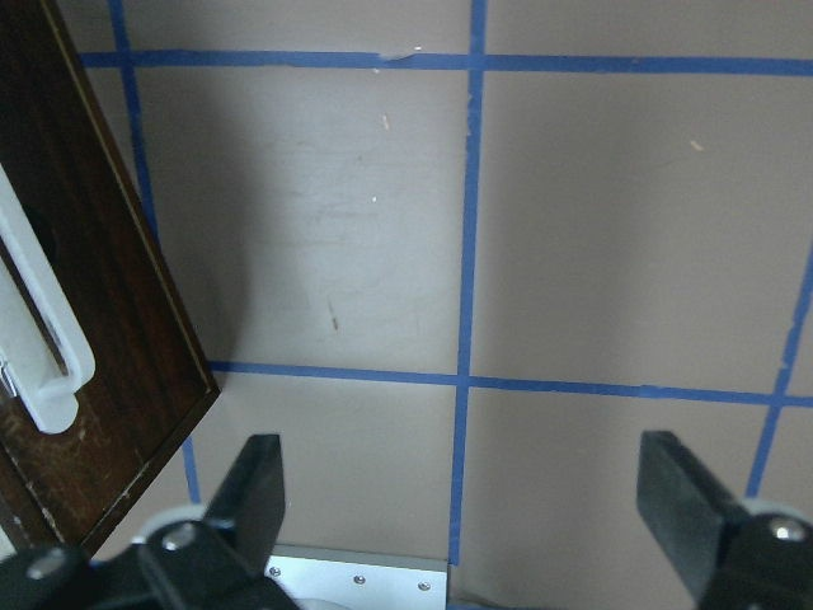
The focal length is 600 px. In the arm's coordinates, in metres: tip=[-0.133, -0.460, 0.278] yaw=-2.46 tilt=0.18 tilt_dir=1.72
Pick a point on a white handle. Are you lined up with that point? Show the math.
White handle: at (32, 374)
Spot straight below the gripper: (477, 217)
Error right in the image ~ -0.226 m
Error up in the image ~ -0.046 m
Image right, in the arm's axes = (cos(yaw), sin(yaw)) = (cos(-2.46), sin(-2.46)) = (-0.777, -0.630)
Image up, in the arm's axes = (-sin(yaw), cos(yaw)) = (0.630, -0.777)
Move = error right * image right + error up * image up = -0.226 * (-0.777, -0.630) + (-0.046) * (0.630, -0.777) = (0.147, 0.178) m
New position = tip + move = (-0.133, -0.460) + (0.147, 0.178) = (0.014, -0.282) m
Distance to move = sqrt(0.147**2 + 0.178**2) = 0.231 m
Lined up (within 0.02 m)? 0.231 >= 0.02, so no
